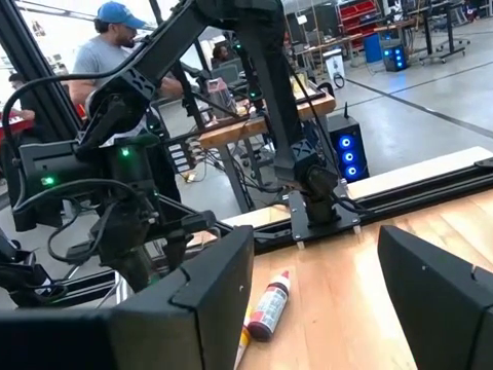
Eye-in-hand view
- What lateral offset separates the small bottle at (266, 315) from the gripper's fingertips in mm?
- 41 mm left.
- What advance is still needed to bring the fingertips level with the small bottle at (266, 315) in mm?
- 256 mm.
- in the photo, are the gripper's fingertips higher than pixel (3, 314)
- Yes.
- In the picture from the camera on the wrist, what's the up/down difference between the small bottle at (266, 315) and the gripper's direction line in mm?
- 264 mm down.
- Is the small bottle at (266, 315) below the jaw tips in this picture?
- Yes.
